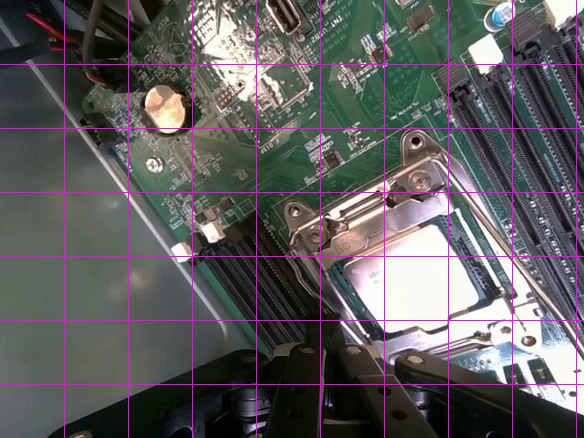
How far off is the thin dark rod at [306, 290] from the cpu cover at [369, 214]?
49 millimeters

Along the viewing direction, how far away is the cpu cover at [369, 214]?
139 millimeters

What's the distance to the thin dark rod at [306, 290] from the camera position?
166 millimeters

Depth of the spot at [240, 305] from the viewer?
177 millimeters

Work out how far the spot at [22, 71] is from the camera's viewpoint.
153 millimeters

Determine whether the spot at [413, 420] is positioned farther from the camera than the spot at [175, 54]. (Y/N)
N

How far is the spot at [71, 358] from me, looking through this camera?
119 millimeters

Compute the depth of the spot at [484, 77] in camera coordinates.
105 millimeters

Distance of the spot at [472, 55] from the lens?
101 millimeters

